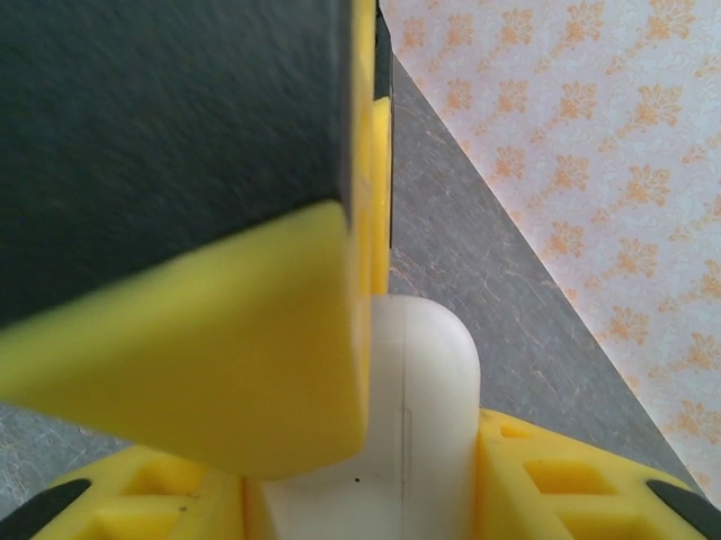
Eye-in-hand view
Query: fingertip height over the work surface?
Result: approx. 245 mm
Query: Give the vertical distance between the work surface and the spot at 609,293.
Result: approx. 41 mm
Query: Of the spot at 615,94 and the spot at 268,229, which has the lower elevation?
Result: the spot at 615,94
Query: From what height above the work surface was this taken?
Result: approx. 329 mm
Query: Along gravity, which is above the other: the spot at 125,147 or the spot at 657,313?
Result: the spot at 125,147
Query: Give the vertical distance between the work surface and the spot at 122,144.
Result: approx. 292 mm
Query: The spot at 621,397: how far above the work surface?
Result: approx. 0 mm
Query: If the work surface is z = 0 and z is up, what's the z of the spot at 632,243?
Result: approx. 104 mm
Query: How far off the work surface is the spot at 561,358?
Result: approx. 0 mm
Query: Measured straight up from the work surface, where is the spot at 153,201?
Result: approx. 289 mm
